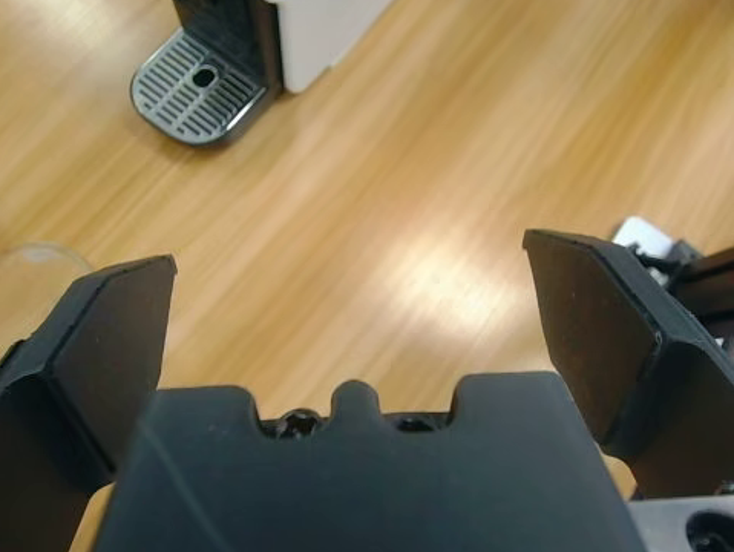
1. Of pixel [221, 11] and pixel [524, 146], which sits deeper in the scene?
It would be pixel [524, 146].
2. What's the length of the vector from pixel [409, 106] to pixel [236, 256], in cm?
It's about 18.7 cm.
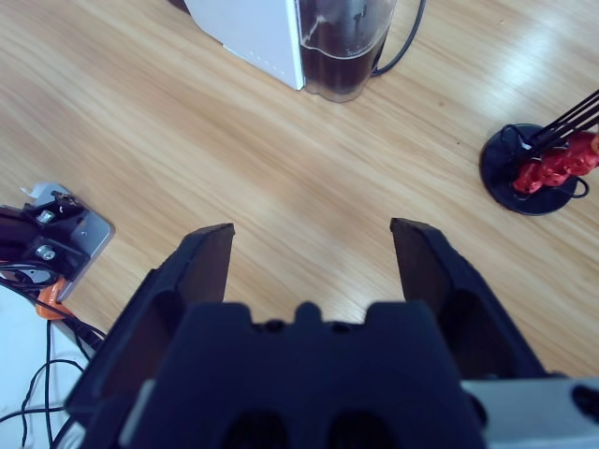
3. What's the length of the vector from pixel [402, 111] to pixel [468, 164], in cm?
It's about 10.2 cm.
